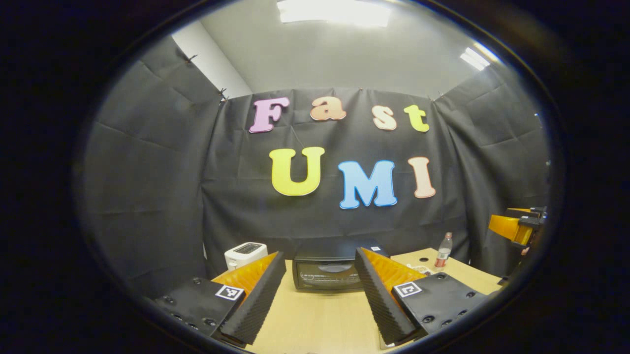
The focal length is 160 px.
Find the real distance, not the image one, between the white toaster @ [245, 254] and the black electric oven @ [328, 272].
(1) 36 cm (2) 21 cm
(1)
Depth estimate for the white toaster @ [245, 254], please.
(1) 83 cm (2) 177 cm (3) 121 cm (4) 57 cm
(4)
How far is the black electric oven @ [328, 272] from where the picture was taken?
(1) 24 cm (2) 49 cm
(2)
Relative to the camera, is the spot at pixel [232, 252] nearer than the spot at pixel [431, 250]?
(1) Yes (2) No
(1)
